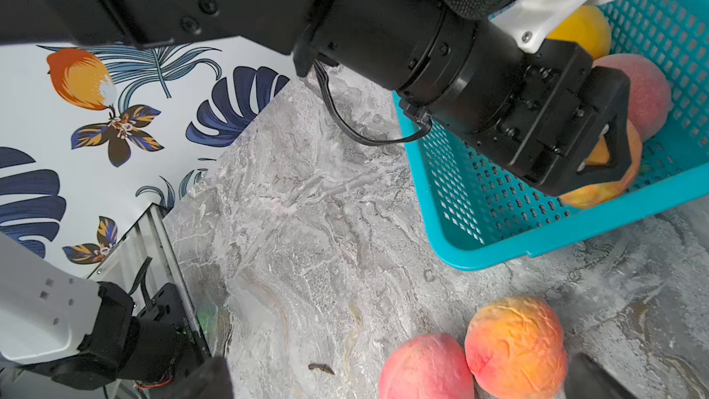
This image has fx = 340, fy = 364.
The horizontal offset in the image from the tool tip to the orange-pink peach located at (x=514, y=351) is eight centimetres to the right.
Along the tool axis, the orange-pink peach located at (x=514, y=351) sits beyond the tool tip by ten centimetres.
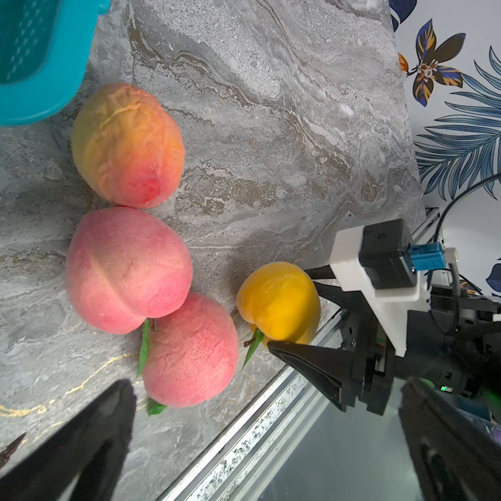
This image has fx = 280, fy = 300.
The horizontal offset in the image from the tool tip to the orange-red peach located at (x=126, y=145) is eight centimetres to the left.
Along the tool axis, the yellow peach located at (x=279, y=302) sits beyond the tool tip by thirteen centimetres.
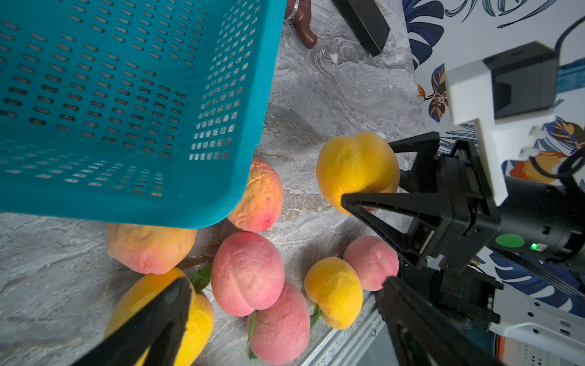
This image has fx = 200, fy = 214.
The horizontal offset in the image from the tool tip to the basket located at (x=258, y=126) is two centimetres to the left.
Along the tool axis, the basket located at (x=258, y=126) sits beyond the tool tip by ten centimetres.
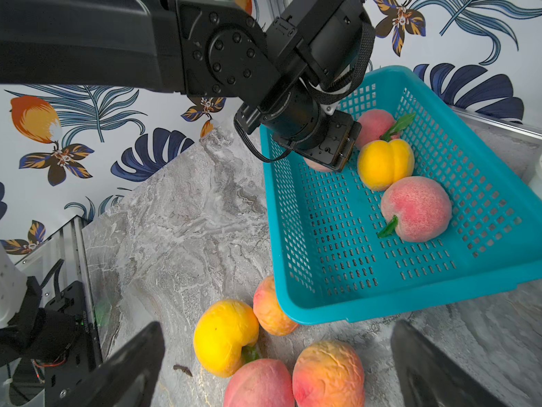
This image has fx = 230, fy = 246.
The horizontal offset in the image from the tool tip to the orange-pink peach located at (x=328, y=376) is four centimetres to the right.
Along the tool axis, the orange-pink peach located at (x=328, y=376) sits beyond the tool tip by six centimetres.
